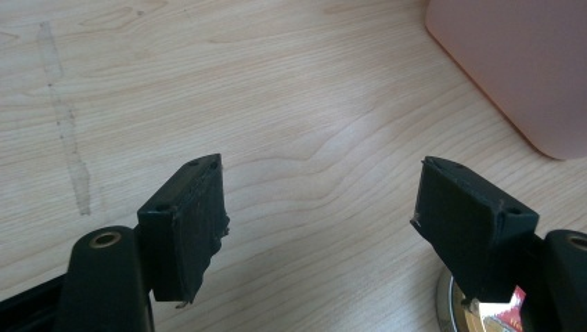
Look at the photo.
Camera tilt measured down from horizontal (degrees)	65
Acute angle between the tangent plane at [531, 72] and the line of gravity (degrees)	0
